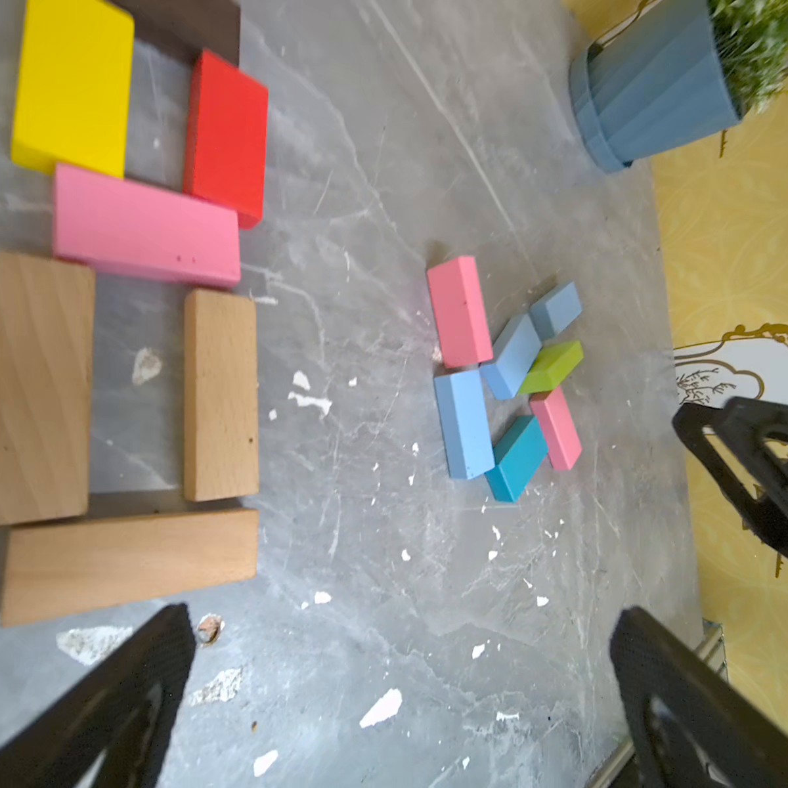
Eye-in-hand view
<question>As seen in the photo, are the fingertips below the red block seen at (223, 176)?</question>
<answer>Yes.</answer>
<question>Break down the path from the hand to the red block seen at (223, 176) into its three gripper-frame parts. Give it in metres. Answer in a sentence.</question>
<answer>You'd move 0.071 m to the left, 0.076 m up and 0.135 m forward.</answer>
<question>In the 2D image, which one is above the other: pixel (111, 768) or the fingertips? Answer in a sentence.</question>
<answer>The fingertips appear above pixel (111, 768) in the 2D image.</answer>
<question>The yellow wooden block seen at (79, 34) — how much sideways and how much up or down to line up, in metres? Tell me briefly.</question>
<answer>Approximately 0.108 m to the left and 0.119 m up.</answer>
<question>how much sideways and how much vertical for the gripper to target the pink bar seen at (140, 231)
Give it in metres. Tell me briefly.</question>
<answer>Adjust 0.091 m to the left and 0.061 m up.</answer>
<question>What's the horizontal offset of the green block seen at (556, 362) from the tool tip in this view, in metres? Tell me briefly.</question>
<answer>Just about 0.116 m to the right.</answer>
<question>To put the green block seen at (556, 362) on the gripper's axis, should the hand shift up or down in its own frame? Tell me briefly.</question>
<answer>Shift down.</answer>
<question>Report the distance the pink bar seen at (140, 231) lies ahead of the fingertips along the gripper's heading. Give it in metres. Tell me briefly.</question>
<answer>Around 0.100 m to go.</answer>
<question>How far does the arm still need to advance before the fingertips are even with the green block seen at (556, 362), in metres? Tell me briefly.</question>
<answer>I'd say 0.228 m.</answer>
